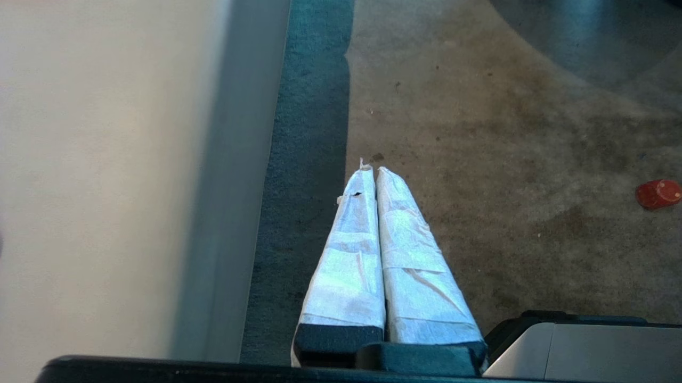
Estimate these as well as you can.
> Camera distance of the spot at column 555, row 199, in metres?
Around 0.711 m
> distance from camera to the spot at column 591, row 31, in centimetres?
Around 81.6 cm
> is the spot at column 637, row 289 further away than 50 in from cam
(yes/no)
No
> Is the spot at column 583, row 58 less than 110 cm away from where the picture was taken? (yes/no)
Yes
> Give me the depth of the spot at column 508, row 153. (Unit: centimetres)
Around 74.0 cm
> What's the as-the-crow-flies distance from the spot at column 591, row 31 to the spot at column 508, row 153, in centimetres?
Around 39.7 cm
